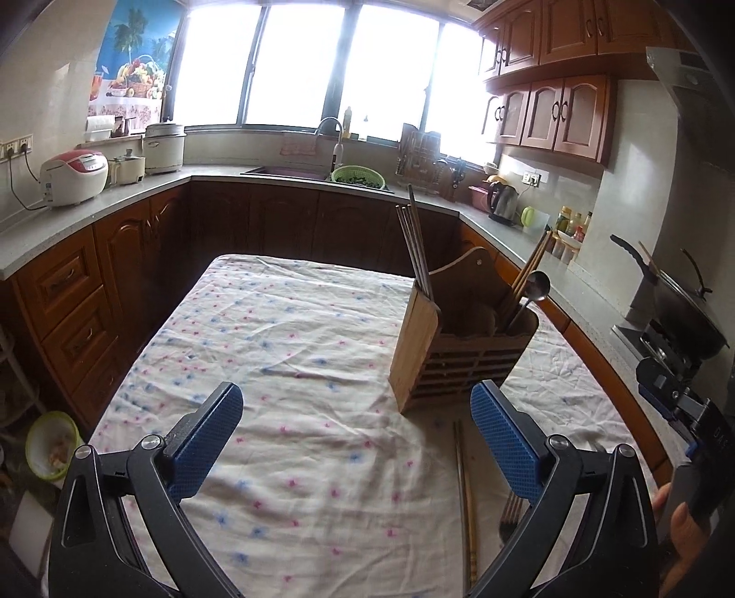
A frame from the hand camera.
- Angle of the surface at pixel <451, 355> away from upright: 0°
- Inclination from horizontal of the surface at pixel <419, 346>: 88°
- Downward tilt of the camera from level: 30°
